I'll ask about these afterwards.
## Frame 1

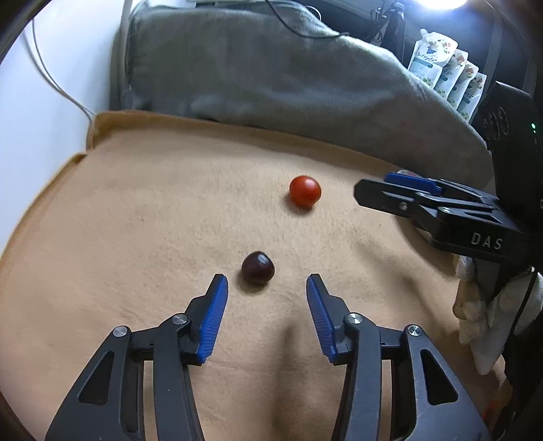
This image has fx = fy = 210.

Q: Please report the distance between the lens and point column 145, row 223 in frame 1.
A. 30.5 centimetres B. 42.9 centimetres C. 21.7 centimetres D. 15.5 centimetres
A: D
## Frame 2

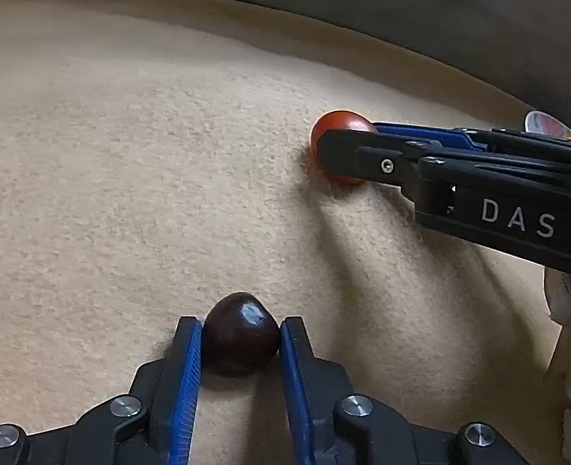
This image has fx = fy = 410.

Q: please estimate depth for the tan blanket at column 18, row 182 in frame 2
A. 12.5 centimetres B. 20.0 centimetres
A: A
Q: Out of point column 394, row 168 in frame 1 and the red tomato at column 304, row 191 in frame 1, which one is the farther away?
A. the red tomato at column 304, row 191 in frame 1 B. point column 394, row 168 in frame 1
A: B
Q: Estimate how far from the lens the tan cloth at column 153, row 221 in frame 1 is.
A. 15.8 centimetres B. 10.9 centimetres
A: A
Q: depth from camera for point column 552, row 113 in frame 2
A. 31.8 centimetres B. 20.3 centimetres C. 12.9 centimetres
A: A
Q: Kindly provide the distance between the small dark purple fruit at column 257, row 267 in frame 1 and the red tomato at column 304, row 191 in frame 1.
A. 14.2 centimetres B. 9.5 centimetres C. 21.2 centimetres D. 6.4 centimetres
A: B
